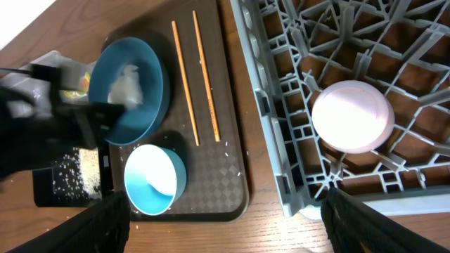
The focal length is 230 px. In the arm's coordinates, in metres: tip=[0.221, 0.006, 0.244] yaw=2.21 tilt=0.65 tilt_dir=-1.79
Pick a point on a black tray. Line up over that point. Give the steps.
Black tray: at (213, 201)
Where the gripper would land: (304, 158)
Error right in the image ~ -0.147 m
Error up in the image ~ -0.079 m
Image right, in the arm's axes = (cos(yaw), sin(yaw)) = (cos(2.21), sin(2.21)) = (-0.597, 0.803)
Image up, in the arm's axes = (-sin(yaw), cos(yaw)) = (-0.803, -0.597)
Move = error right * image right + error up * image up = -0.147 * (-0.597, 0.803) + (-0.079) * (-0.803, -0.597) = (0.151, -0.071) m
Goal = tip + move = (0.221, 0.006) + (0.151, -0.071) = (0.372, -0.065) m
Length of the move = sqrt(0.151**2 + (-0.071)**2) = 0.167 m
Lined up already (within 0.02 m)? 0.167 >= 0.02, so no
